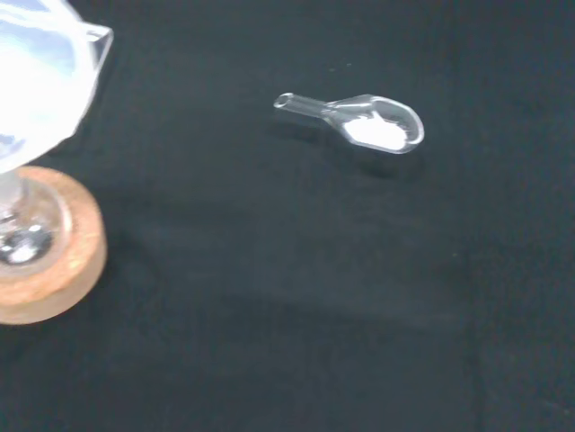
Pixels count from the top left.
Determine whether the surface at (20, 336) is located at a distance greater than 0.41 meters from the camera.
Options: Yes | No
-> No
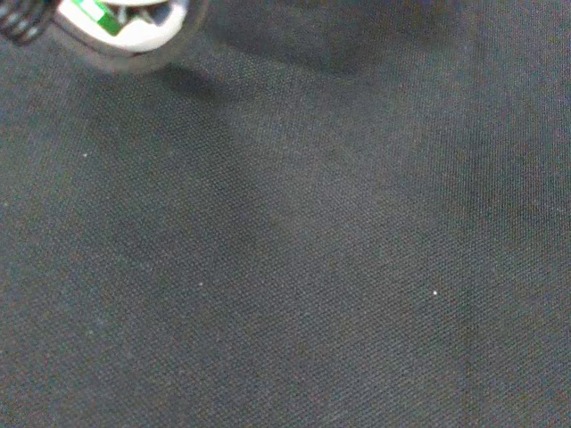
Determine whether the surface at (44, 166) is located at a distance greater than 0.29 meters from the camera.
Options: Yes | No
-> No
